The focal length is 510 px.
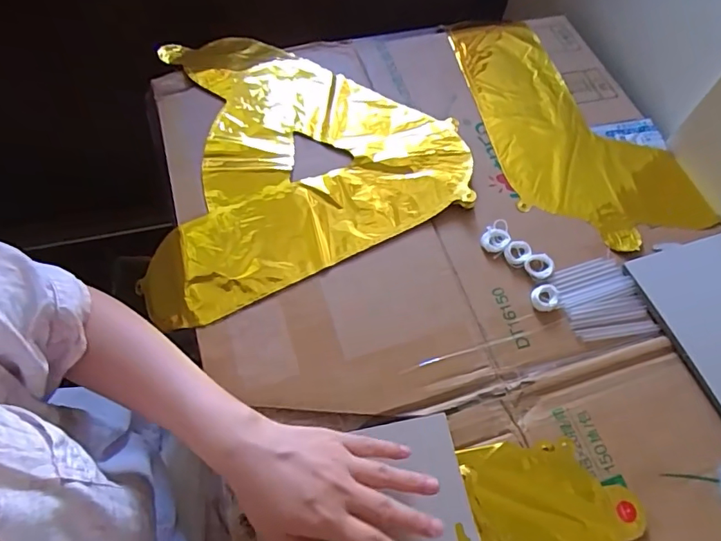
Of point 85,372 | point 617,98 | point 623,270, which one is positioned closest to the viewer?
point 85,372

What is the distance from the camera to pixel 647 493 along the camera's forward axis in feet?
1.36

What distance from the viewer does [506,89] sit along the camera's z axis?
0.64 m

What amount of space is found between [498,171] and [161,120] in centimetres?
39.7

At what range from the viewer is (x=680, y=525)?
40.4 cm

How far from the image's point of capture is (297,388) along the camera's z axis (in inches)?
17.20

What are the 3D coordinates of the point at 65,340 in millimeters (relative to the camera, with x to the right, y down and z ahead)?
(-215, 51, 369)

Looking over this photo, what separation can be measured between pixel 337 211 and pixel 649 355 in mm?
336

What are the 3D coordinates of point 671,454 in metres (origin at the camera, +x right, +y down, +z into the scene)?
(0.267, 0.158, 0.434)

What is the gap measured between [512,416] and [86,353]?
0.35 meters

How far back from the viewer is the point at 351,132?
577 millimetres

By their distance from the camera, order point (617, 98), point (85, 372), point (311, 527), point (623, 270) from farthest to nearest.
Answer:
point (617, 98)
point (623, 270)
point (85, 372)
point (311, 527)

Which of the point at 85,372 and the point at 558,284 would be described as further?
the point at 558,284

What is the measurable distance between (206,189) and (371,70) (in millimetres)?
270

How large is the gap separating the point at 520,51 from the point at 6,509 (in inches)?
28.49

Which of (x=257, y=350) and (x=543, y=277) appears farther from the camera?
(x=543, y=277)

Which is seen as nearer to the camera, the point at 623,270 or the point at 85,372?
the point at 85,372

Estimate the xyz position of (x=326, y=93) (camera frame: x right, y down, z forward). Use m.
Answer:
(-0.041, -0.215, 0.614)

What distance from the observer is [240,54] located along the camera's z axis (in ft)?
2.13

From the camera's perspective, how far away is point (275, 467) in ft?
1.16

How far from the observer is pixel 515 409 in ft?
1.44

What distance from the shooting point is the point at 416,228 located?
523 mm

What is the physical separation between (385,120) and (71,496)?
0.46m
